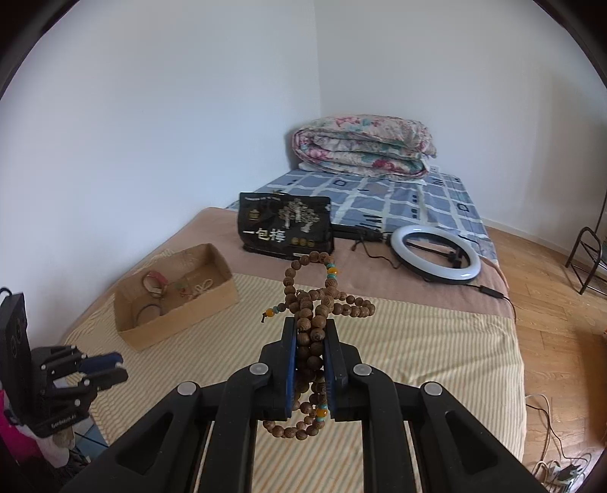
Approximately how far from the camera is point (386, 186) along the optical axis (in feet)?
3.284

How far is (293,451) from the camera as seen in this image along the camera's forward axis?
0.225 meters

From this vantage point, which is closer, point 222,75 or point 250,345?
point 250,345

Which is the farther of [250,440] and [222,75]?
[222,75]

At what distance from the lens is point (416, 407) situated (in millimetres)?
61

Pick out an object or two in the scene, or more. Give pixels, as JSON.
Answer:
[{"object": "wooden bead necklace", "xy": [315, 303]}]

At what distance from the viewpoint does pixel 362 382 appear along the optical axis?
70 millimetres

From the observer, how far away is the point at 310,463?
211mm

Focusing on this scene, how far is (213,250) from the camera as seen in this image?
0.499 m

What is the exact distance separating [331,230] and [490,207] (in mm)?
1506

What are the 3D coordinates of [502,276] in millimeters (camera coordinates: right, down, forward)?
(531, 35, 459)

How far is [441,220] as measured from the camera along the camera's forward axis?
2.397 feet

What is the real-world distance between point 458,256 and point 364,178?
0.751 m

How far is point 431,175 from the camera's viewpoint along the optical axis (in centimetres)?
121.5

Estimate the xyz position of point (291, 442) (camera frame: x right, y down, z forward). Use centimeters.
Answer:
(-1.8, 23.1, 23.6)

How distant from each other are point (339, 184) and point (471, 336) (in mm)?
867

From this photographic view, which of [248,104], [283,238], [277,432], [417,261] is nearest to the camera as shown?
[277,432]

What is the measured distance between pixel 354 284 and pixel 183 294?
1.210 feet
